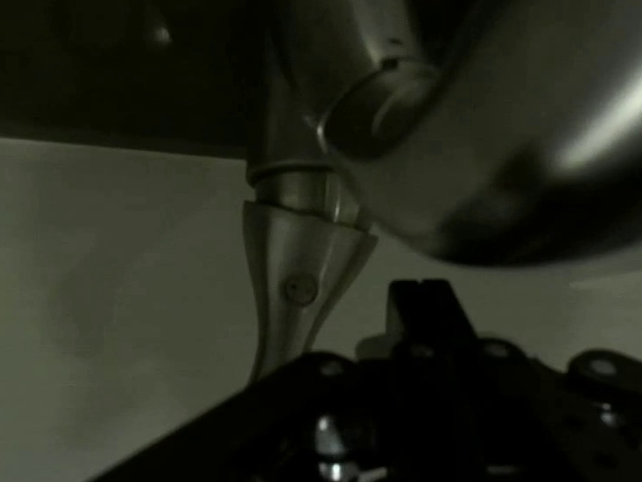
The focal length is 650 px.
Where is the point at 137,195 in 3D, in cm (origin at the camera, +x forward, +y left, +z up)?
(32.1, 9.2, 2.3)

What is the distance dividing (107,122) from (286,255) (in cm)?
15.9

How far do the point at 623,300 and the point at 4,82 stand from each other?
341 mm

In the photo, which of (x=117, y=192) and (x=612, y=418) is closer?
(x=612, y=418)

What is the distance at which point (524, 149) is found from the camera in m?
0.062

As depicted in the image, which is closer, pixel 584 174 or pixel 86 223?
pixel 584 174

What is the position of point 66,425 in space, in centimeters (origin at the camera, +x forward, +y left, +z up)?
(30.0, 12.1, -8.7)

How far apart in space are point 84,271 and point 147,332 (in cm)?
4.3

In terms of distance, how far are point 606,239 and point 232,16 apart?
28.8cm

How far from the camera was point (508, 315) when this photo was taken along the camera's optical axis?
0.348m

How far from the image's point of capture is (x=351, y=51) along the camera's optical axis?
15.0 centimetres

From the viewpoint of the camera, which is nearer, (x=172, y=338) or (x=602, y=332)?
(x=172, y=338)

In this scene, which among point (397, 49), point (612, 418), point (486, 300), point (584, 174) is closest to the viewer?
point (584, 174)

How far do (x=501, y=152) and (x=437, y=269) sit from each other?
0.284 meters

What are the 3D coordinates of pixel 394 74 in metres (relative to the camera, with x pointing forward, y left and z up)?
(0.128, -0.014, 0.033)

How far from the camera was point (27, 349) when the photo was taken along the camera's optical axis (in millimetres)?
303

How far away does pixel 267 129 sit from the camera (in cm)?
22.1

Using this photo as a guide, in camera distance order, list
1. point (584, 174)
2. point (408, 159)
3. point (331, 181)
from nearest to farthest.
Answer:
point (584, 174)
point (408, 159)
point (331, 181)

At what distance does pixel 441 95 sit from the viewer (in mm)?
74

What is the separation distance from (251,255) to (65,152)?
0.505ft

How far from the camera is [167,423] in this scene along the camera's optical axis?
0.308 m

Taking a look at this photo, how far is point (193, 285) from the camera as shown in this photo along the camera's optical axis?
32.0 centimetres

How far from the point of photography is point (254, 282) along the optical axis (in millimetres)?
208
